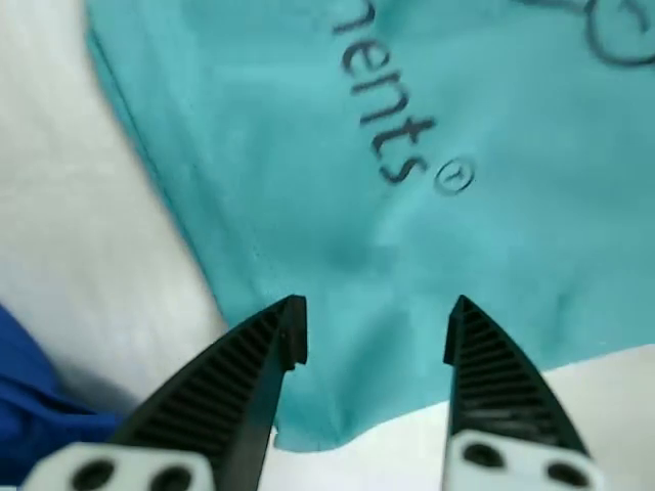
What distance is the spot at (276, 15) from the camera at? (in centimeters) 13.2 cm
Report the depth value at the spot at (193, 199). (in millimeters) 150 mm
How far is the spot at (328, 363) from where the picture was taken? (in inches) 6.6 in
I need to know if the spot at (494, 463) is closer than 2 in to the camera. no
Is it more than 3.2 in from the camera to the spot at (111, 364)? yes
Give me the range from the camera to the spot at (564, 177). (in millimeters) 147 mm
